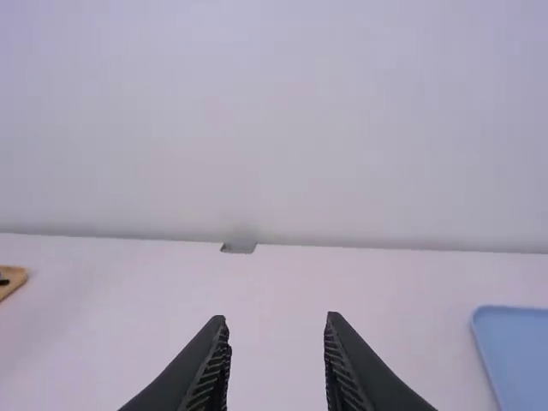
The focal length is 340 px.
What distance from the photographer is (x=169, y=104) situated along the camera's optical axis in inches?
22.45

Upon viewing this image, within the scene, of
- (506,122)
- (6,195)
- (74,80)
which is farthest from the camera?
(6,195)

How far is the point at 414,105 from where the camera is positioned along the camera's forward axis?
486 millimetres

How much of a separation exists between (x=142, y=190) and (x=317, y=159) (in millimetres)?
353

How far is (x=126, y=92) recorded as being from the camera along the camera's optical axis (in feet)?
1.90

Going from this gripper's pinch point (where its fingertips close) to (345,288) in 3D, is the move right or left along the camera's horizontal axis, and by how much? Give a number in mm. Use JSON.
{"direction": "right", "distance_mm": 104}

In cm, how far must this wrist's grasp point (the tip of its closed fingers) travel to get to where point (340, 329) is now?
1.9

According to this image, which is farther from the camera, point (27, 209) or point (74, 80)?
point (27, 209)

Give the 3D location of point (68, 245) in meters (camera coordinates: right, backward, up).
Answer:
(-0.434, -0.699, -0.075)

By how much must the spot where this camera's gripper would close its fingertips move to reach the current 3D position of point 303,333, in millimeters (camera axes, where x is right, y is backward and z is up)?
(36, -339, -126)

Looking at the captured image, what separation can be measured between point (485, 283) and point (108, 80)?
0.68m

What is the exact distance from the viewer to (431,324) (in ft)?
1.40

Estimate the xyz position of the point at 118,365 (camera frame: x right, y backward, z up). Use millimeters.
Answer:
(-197, -418, -196)

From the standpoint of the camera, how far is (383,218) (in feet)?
1.90

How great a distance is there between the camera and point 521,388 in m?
0.34

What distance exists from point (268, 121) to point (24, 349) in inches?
18.97

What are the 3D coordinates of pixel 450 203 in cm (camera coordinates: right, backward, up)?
(28.4, -54.0, 1.0)

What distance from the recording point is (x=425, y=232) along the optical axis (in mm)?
573

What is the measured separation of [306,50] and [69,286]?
546mm

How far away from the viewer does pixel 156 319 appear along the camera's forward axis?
1.584 feet

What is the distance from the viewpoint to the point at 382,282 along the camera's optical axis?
1.658 feet

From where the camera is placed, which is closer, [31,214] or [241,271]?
[241,271]

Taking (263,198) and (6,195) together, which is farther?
(6,195)

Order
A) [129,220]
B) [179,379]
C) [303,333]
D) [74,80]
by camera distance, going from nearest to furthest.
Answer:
1. [179,379]
2. [303,333]
3. [74,80]
4. [129,220]

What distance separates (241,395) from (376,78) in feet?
1.47

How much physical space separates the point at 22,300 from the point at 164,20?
0.51m

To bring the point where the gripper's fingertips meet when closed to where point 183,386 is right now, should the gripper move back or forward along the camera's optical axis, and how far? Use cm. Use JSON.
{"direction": "back", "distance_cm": 3.2}
